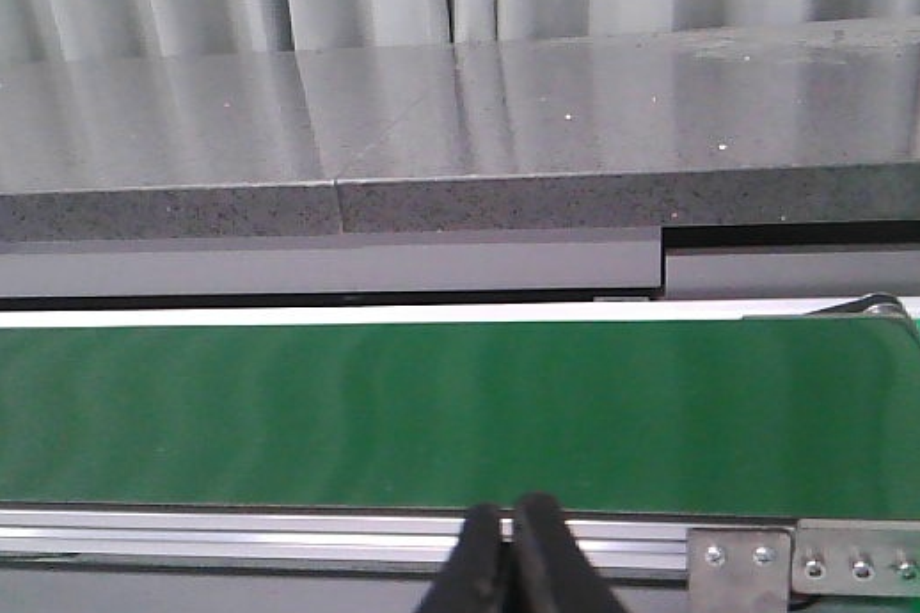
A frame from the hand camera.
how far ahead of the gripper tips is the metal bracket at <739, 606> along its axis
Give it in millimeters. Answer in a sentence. Only counting the approach direction, the metal bracket at <739, 606> is forward of the fingertip plane by 136 millimeters.
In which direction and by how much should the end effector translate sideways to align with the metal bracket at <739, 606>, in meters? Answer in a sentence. To line the gripper up with the metal bracket at <739, 606>, it needs to move 0.075 meters to the right.
